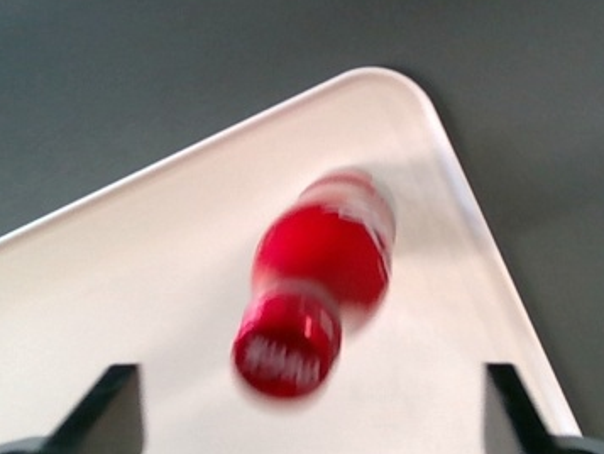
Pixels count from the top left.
bottle (x, y): x=303, y=292
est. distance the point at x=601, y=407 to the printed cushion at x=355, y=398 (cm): Not in the image
the tray at x=51, y=309 depth (from camera) (cm): 37.9
the point at x=364, y=422 distance to camera (cm): 36.9
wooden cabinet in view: Nope
